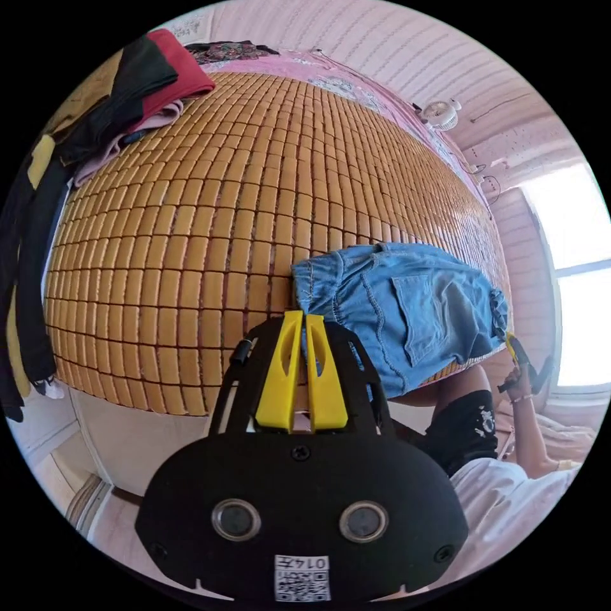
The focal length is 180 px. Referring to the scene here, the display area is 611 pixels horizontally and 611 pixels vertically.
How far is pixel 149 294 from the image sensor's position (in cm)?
17.6

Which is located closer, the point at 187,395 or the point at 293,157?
the point at 187,395

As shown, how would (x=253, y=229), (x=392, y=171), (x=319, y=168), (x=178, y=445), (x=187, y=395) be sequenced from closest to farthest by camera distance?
(x=187, y=395) → (x=253, y=229) → (x=319, y=168) → (x=392, y=171) → (x=178, y=445)

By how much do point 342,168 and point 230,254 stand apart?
299 mm

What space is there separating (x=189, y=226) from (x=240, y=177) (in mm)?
111

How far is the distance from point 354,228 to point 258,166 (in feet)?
0.645

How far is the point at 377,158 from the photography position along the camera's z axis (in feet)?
1.215

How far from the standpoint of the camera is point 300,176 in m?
0.267

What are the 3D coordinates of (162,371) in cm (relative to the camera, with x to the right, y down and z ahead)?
(-17.8, 8.0, 17.2)

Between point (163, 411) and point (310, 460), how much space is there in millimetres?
247

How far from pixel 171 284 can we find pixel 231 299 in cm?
8.3

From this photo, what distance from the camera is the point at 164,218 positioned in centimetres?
18.7

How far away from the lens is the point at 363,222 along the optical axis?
30.2 cm

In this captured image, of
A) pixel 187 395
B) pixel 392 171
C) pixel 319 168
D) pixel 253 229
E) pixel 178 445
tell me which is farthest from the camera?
pixel 178 445

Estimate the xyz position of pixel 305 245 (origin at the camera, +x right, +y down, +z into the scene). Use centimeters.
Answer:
(-0.1, -8.8, 25.4)

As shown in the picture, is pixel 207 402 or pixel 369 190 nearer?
pixel 207 402

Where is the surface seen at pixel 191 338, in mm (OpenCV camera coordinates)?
(-140, 39, 191)

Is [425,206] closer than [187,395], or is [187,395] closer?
[187,395]

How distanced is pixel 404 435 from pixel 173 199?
0.869 metres

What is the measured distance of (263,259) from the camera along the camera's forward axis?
231 mm

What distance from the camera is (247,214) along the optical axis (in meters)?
0.229

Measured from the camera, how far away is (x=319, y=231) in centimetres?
26.6

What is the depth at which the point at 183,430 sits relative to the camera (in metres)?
0.624
